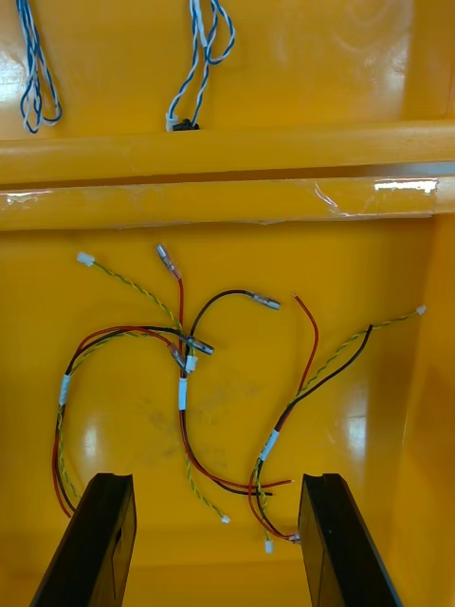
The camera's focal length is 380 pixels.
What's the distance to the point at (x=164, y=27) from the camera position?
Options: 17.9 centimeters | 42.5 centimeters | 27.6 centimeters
17.9 centimeters
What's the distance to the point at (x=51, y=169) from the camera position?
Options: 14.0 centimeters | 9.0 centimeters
14.0 centimeters
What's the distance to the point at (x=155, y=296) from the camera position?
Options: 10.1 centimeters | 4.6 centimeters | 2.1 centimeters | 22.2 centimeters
22.2 centimeters
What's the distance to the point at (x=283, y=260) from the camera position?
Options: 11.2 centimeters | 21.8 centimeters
21.8 centimeters
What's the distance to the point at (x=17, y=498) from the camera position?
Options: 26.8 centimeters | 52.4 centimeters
26.8 centimeters
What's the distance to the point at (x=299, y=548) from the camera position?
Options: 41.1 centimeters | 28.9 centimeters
28.9 centimeters
